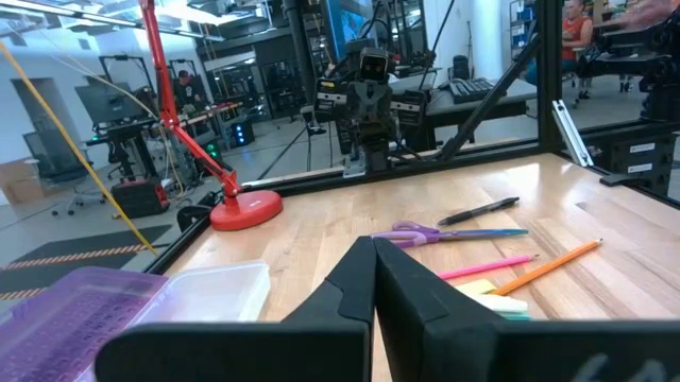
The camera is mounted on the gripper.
Would telling the robot to swing its gripper rightward in the camera frame send it toward it or away from it, with respect to the scissors at 409,235?

toward it

If the gripper moved a little to the right in this view, would it get closer to the scissors at 409,235?

yes

